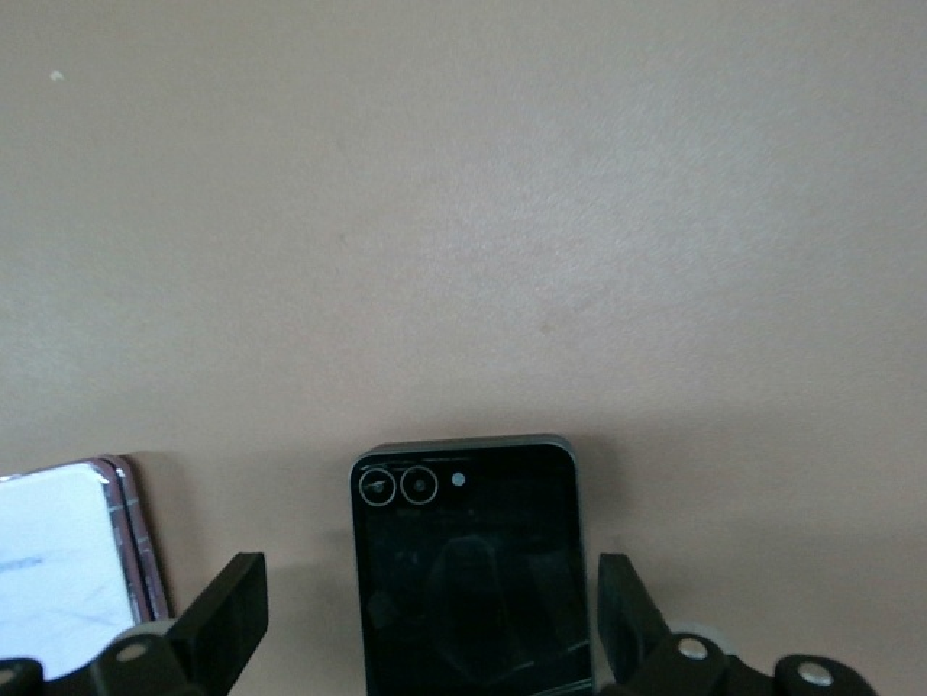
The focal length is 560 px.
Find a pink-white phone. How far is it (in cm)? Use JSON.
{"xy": [65, 558], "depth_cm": 18.6}
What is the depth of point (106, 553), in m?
0.18
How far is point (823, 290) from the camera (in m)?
0.17
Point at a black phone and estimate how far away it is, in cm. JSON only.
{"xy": [467, 573], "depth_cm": 17.1}
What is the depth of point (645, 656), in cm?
11.0
